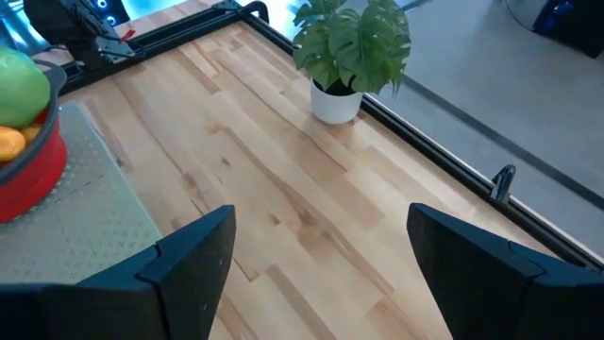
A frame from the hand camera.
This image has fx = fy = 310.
Side offset from my fingertips to the green ball? Round it.
=> Left: 26cm.
Figure out the distance from the fingertips to the fruit at 13,143. Round it.
=> 31cm.
Am I supposed to move up or down in my camera frame to point at the green ball?
=> Up.
How far forward must the end effector still travel before its fingertips come level with the green ball? Round it.
=> 19cm.
